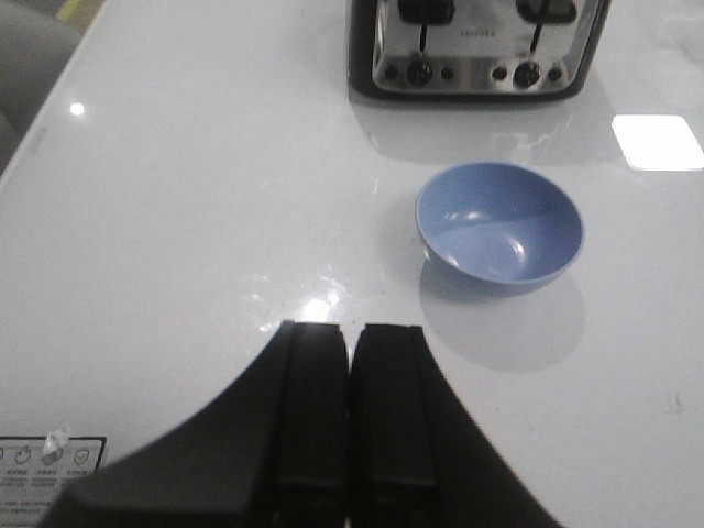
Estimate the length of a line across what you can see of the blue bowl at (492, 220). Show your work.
Actual size: about 13.2 cm
Opposite edges: (418, 197), (578, 250)
Size in the image = sqrt((578 - 418)^2 + (250 - 197)^2) = 169 px
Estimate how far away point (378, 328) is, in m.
0.12
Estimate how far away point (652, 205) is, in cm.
51.8
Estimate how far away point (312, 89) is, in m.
0.63
